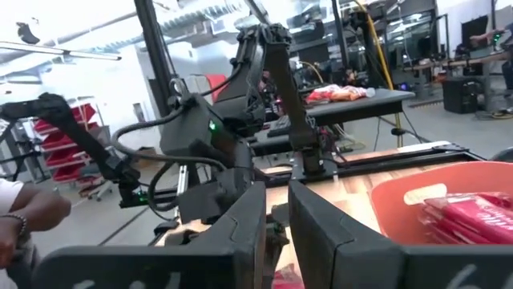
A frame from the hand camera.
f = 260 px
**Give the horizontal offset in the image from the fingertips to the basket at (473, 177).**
right by 10.9 inches

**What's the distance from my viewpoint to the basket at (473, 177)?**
around 13.3 inches

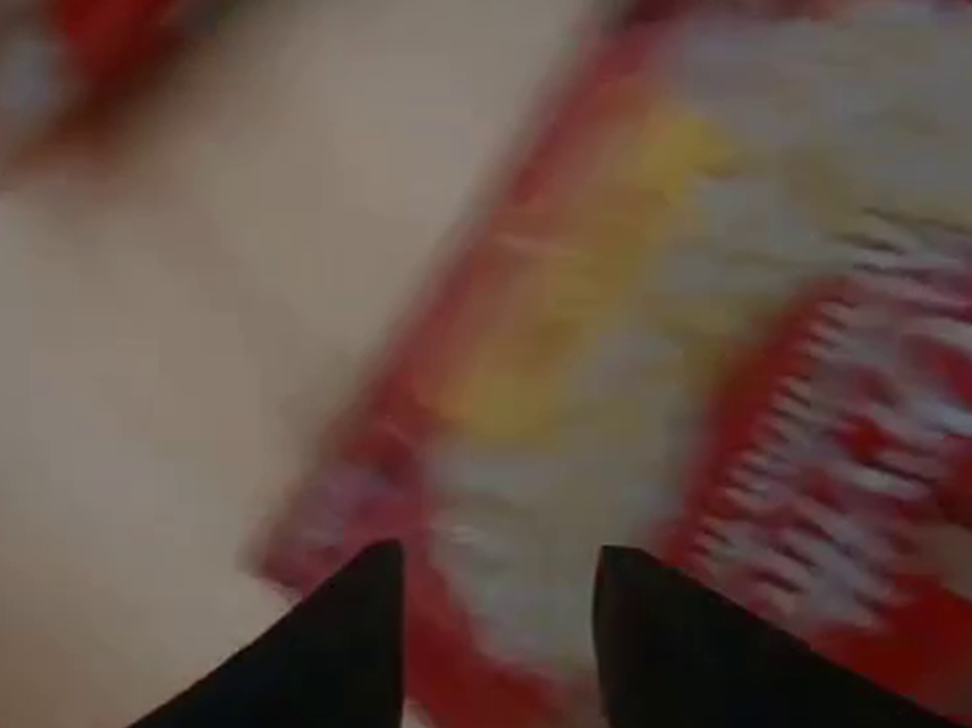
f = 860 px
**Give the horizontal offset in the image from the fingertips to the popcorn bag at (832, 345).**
right by 2.1 inches

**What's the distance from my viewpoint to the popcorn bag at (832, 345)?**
around 5.3 inches

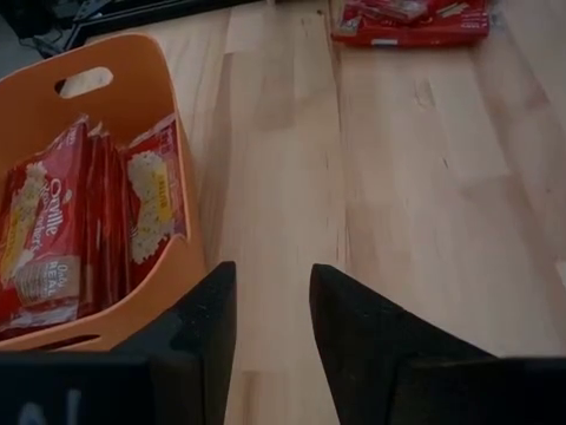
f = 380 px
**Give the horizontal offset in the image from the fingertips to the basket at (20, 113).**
left by 9.2 inches

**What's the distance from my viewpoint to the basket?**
around 14.8 inches

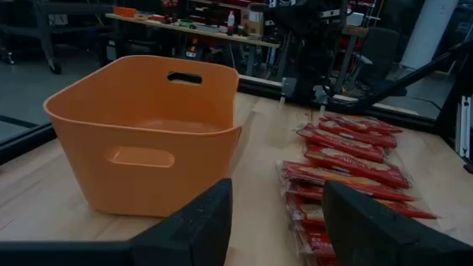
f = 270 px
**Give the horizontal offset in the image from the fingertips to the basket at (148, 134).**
left by 4.1 inches

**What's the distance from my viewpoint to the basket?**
around 9.2 inches

